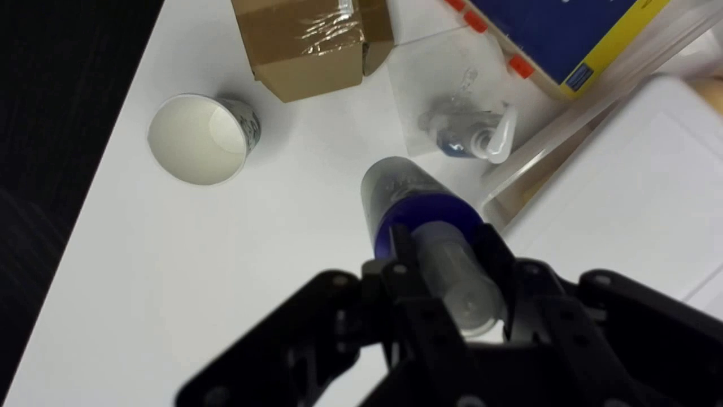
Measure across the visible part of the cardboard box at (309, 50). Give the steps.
True span ≈ 14.3 cm
Endpoints: (246, 50), (390, 50)
Apparent span = 390 - 246 = 144 px
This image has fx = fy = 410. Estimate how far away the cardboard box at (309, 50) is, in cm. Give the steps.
Depth = focal length × true span / apparent span = 410 × 14.3 / 144 = 40.7 cm
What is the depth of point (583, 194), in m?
0.373
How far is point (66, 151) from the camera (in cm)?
132.3
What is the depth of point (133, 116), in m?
0.479
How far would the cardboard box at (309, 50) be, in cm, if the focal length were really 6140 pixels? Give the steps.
Depth = focal length × true span / apparent span = 6140 × 14.3 / 144 = 609.7 cm
